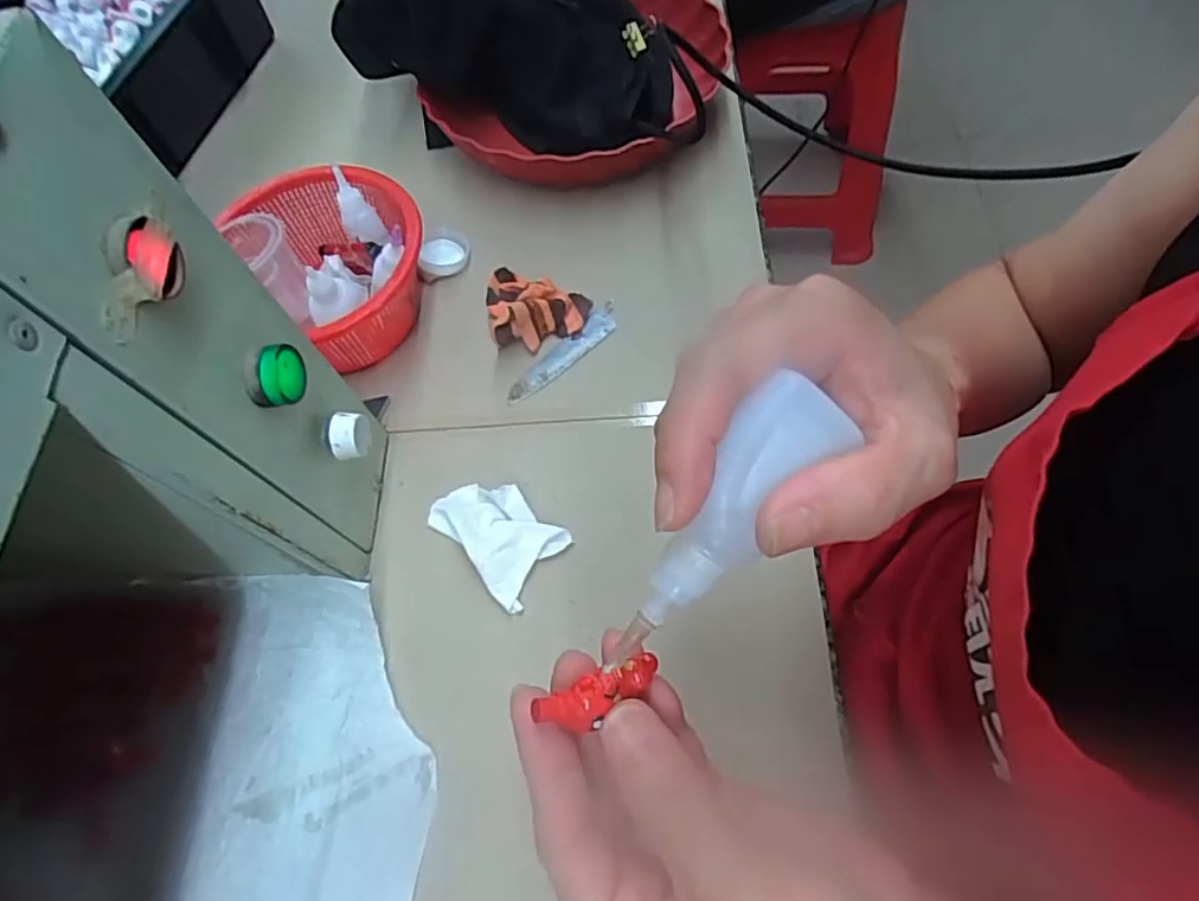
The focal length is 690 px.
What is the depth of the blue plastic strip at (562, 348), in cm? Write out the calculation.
Opposite edges: (510, 403), (613, 308)
Real span ≈ 9.7 cm
Apparent span = sqrt((613 - 510)^2 + (403 - 308)^2) = 140 px
Distance from the camera = focal length * real span / apparent span = 690 * 9.7 / 140 = 47.8 cm
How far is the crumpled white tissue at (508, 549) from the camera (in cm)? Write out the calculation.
Opposite edges: (428, 515), (522, 609)
Real span ≈ 8.1 cm
Apparent span = sqrt((522 - 428)^2 + (609 - 515)^2) = 133 px
Distance from the camera = focal length * real span / apparent span = 690 * 8.1 / 133 = 42.0 cm
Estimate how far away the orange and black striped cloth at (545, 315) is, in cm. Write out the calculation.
Opposite edges: (487, 288), (588, 319)
Real span ≈ 7.5 cm
Apparent span = sqrt((588 - 487)^2 + (319 - 288)^2) = 106 px
Distance from the camera = focal length * real span / apparent span = 690 * 7.5 / 106 = 48.8 cm
